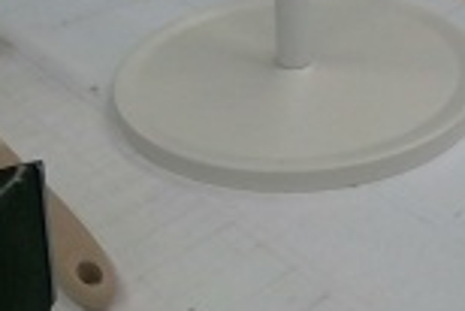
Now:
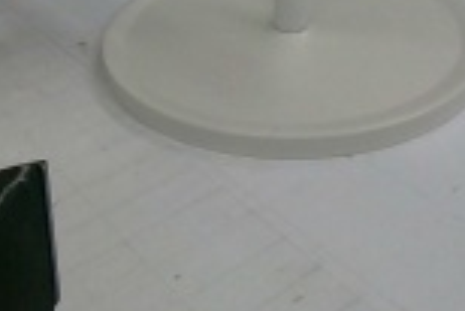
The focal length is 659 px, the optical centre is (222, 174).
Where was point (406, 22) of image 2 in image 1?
[405, 54]
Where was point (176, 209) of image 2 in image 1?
[189, 244]
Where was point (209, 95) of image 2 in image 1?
[217, 132]
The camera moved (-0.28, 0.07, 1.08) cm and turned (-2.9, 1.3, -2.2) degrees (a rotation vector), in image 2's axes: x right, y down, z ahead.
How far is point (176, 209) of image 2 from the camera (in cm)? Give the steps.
Match in image 1: (189, 244)
Lens distortion: small
Without the rotation = (189, 244) rotated by (2.9, -1.3, 2.2) degrees = (172, 209)
Shift in x = 172 − 176 = -4 px, too small to triangulate
Estimated depth ≈ 26.6 cm
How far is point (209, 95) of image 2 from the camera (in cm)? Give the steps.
Match in image 1: (217, 132)
Lens distortion: small
Without the rotation = (217, 132) rotated by (2.9, -1.3, 2.2) degrees = (204, 98)
Shift in x = 204 − 209 = -5 px, too small to triangulate
Estimated depth ≈ 31.3 cm
